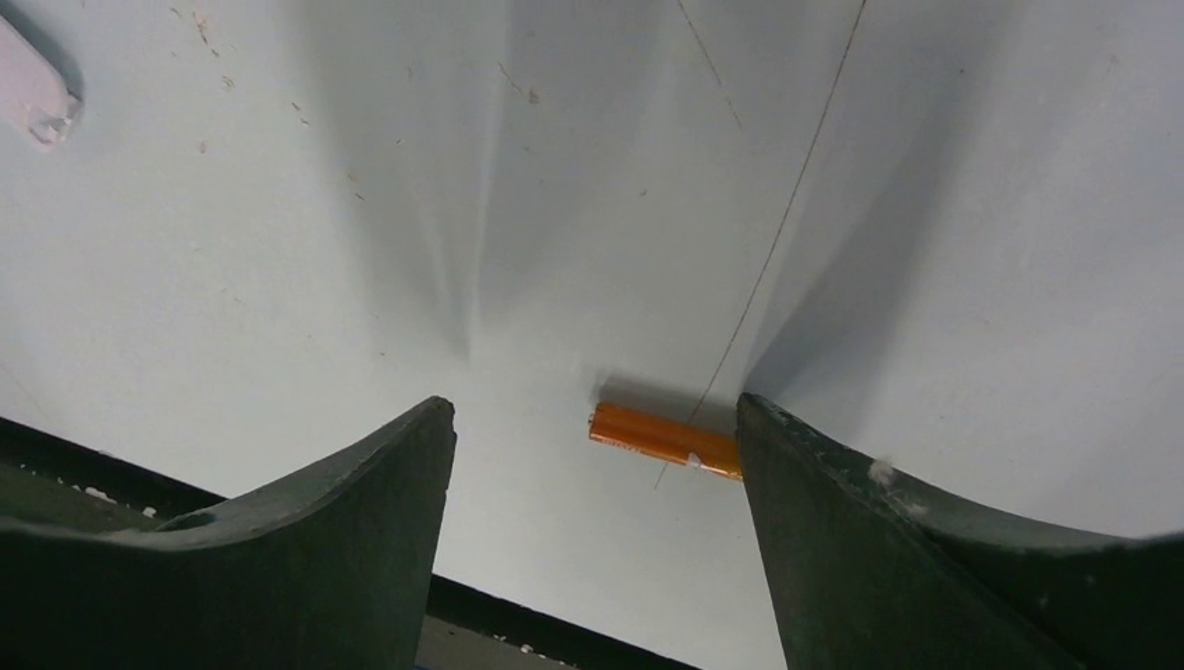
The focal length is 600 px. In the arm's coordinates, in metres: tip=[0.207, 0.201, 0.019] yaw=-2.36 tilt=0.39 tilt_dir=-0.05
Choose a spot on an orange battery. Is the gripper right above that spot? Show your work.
Orange battery: at (627, 429)
Spot straight below the gripper: (604, 383)
Gap right in the image ≈ 0.007 m
Gap up in the image ≈ -0.011 m
Image right, in the arm's axes = (cos(yaw), sin(yaw)) = (cos(-2.36), sin(-2.36)) = (-0.710, -0.704)
Image up, in the arm's axes = (-sin(yaw), cos(yaw)) = (0.704, -0.710)
Move = gap right * image right + gap up * image up = 0.007 * (-0.710, -0.704) + (-0.011) * (0.704, -0.710) = (-0.013, 0.003) m
Goal = tip + move = (0.207, 0.201) + (-0.013, 0.003) = (0.194, 0.204) m
Length of the move = sqrt((-0.013)^2 + 0.003^2) = 0.013 m
Lined up (within 0.02 m)? 0.013 < 0.02, so yes
